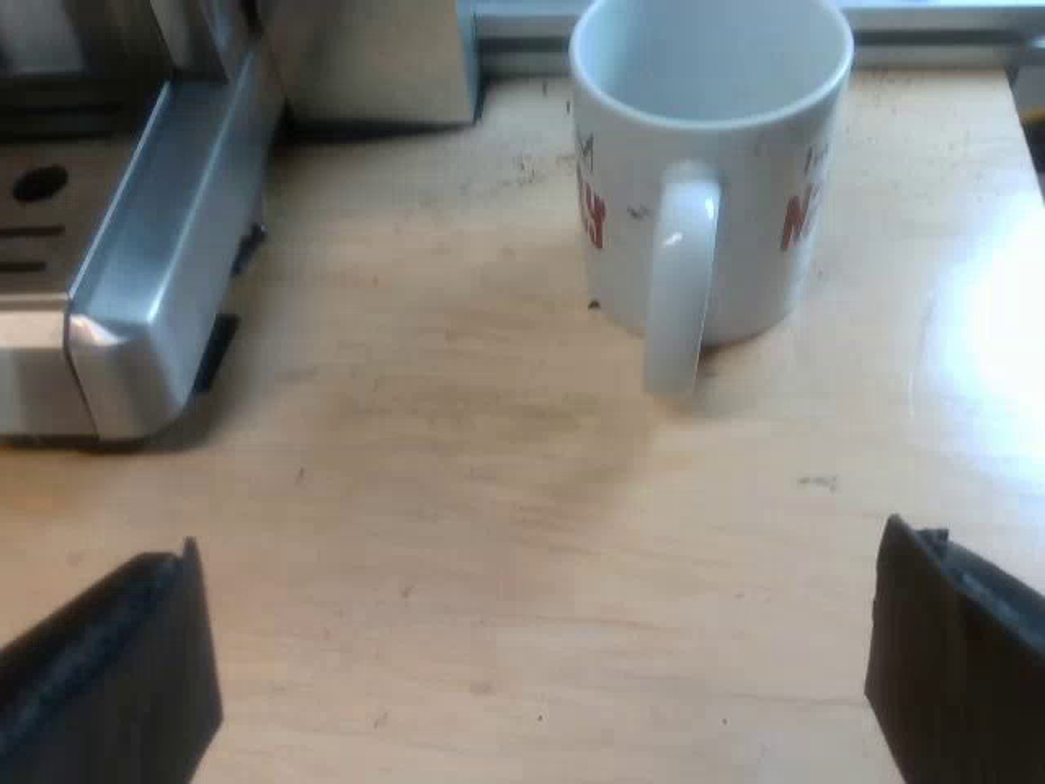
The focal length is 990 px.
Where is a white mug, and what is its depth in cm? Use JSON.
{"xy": [706, 102], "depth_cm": 34.5}
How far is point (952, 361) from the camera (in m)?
0.328
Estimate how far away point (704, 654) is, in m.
0.275
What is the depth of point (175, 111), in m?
0.356
